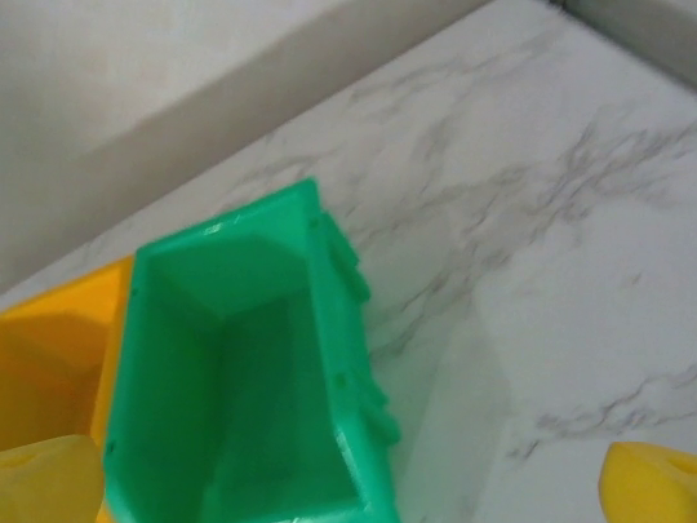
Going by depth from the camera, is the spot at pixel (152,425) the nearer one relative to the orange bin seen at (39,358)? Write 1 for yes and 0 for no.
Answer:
1
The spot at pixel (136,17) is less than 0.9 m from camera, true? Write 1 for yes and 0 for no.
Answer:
1
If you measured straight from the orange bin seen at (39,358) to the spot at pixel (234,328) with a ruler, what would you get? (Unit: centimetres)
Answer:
It's about 13.3 cm.
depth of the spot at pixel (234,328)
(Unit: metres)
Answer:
It's roughly 0.342 m from the lens.
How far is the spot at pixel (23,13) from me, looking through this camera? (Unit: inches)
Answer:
14.4 in.
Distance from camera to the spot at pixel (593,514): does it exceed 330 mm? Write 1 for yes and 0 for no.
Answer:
0
